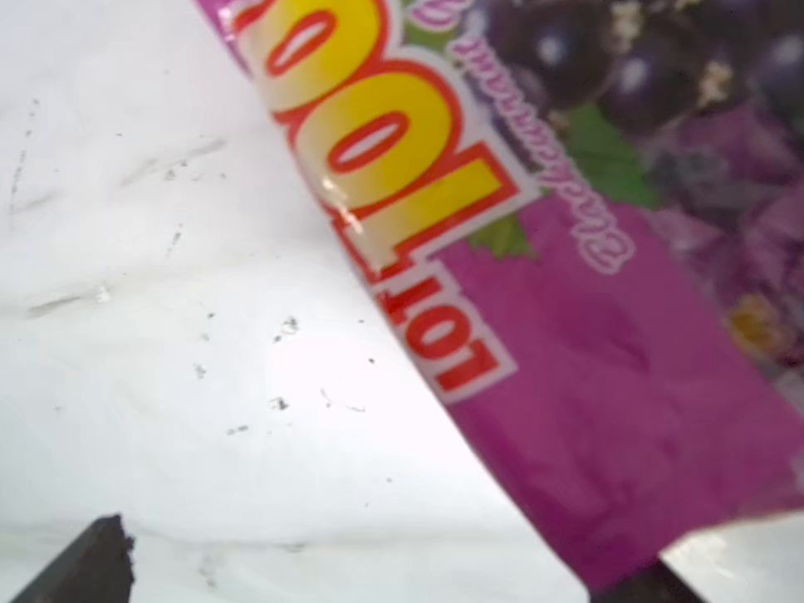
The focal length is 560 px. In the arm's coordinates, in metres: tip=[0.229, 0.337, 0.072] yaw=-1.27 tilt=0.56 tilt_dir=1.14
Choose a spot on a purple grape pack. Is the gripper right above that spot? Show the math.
Purple grape pack: at (698, 106)
Going straight down, the gripper lands at: (440, 409)
Gap right in the image: about 0.048 m
Gap up in the image: about 0.068 m
Image right, in the arm's axes = (cos(yaw), sin(yaw)) = (cos(-1.27), sin(-1.27)) = (0.296, -0.955)
Image up, in the arm's axes = (-sin(yaw), cos(yaw)) = (0.955, 0.296)
Move = gap right * image right + gap up * image up = 0.048 * (0.296, -0.955) + 0.068 * (0.955, 0.296) = (0.079, -0.026) m
Target = tip + move = (0.229, 0.337) + (0.079, -0.026) = (0.308, 0.311) m
Distance to move = sqrt(0.079^2 + (-0.026)^2) = 0.083 m
Lined up (within 0.02 m)? 0.083 >= 0.02, so no
